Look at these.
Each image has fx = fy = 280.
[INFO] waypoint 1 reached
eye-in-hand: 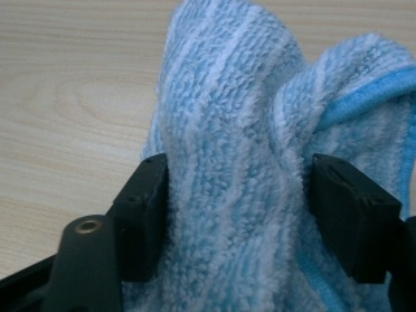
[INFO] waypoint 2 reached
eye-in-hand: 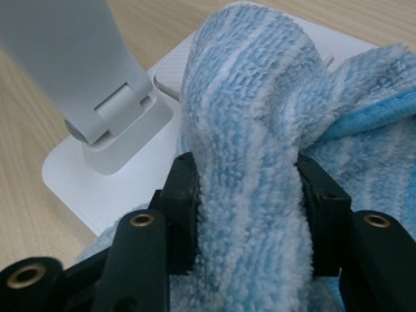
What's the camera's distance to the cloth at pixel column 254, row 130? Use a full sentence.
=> The cloth at pixel column 254, row 130 sits 7.2 centimeters from the camera.
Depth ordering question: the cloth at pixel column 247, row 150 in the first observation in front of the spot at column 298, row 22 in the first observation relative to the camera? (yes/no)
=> yes
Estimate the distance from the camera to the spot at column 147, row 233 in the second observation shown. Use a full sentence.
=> Judging by eye, the spot at column 147, row 233 in the second observation shown is 6.3 centimeters from the camera.
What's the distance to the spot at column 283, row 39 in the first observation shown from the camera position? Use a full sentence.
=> The camera is separated from the spot at column 283, row 39 in the first observation shown by 8.2 centimeters.
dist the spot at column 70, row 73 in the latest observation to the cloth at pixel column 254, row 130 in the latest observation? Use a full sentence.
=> The vector from the spot at column 70, row 73 in the latest observation to the cloth at pixel column 254, row 130 in the latest observation has a length of 8.1 centimeters.
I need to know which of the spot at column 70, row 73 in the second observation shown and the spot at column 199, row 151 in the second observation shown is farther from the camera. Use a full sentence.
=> Measured from the camera, the farther of the spot at column 70, row 73 in the second observation shown and the spot at column 199, row 151 in the second observation shown is the spot at column 70, row 73 in the second observation shown.
